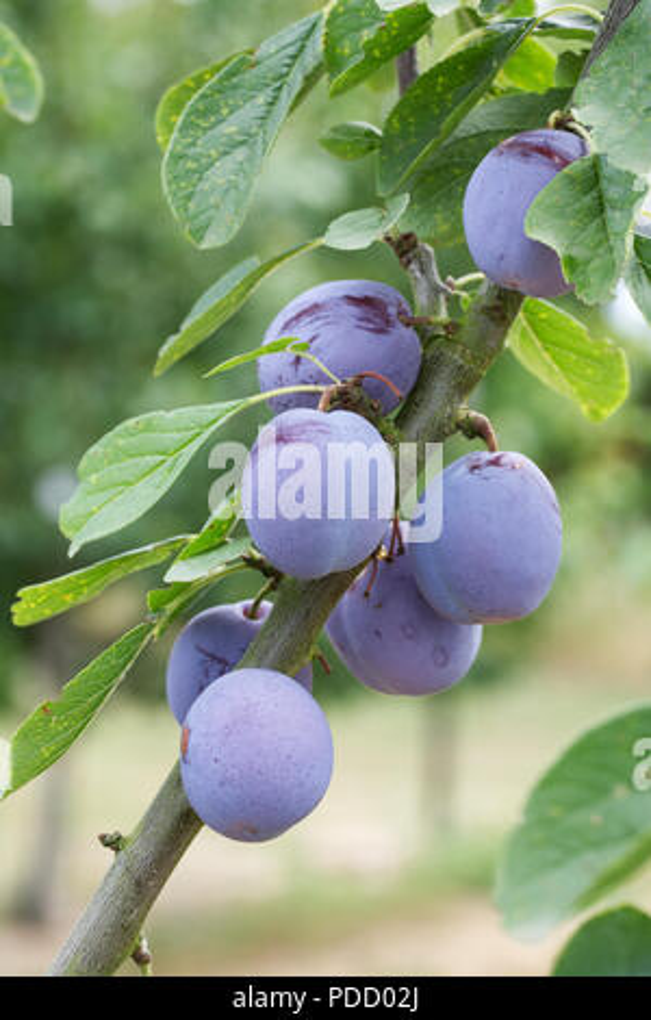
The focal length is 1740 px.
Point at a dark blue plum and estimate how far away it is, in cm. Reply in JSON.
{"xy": [254, 754], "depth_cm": 43.4}
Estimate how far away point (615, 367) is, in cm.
53.5
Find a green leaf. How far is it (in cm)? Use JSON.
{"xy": [237, 131], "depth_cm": 47.2}
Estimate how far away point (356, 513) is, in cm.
41.7
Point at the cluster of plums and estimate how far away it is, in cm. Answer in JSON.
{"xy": [402, 574], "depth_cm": 48.7}
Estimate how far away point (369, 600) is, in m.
0.484
